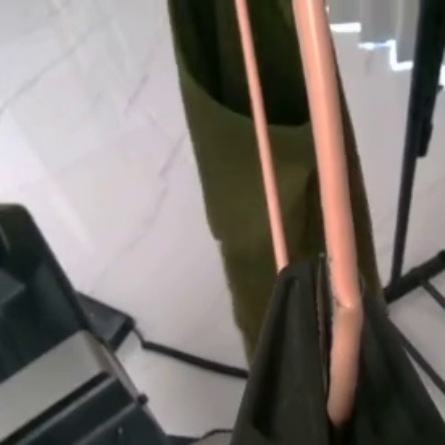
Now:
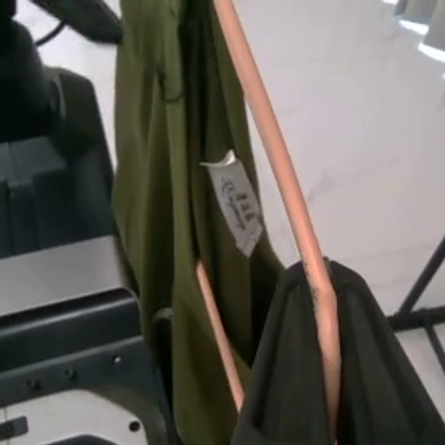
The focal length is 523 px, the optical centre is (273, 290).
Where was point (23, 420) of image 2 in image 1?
out of view
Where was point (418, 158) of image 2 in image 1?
[362, 131]
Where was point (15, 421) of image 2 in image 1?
out of view
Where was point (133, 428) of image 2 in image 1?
out of view
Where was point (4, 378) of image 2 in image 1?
out of view
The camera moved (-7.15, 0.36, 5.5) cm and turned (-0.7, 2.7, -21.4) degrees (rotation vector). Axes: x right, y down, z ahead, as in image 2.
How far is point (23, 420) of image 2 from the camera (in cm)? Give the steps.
Same point in image 1: out of view, so can't triangulate
Estimated depth: about 34.5 cm
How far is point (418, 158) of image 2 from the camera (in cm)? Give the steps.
Same point in image 1: (362, 131)
Lens distortion: small
Without the rotation = (362, 131) rotated by (0.7, -2.7, 21.4) degrees = (390, 164)
Parallax in x = 390 - 418 = -28 px
Pixels from centre = 390 - 273 = 117 px
Depth = (focal length * move right - pixels from centre * move ahead) / parallax = (523 * (-7.15) - 117 * 5.5) / (-28) = (-3739.45 - 643.5) / (-28) = -4382.95 / (-28) = 156.5 cm
